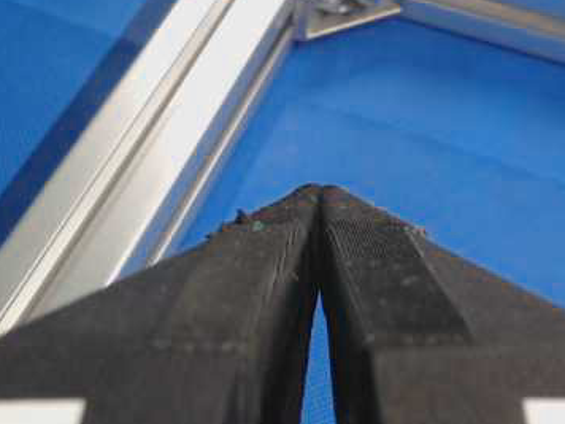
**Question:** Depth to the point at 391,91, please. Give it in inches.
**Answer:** 11.5 inches

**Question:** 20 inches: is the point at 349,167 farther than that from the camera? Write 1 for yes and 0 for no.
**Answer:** 0

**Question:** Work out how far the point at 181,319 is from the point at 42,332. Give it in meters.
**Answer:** 0.011 meters

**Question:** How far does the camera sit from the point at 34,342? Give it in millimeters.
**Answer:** 79 millimeters

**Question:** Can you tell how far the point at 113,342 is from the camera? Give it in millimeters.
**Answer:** 79 millimeters

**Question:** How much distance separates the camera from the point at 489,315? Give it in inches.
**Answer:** 3.3 inches

